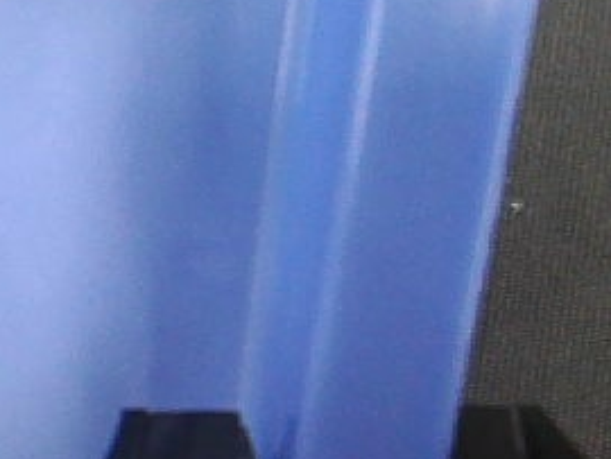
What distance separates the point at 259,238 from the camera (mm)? 156 mm.
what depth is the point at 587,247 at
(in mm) 246 mm.
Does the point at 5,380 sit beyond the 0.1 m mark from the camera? Yes.
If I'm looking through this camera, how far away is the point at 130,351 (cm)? 15.8 cm.
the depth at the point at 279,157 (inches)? 6.0 in.
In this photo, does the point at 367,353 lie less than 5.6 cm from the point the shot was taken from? No.
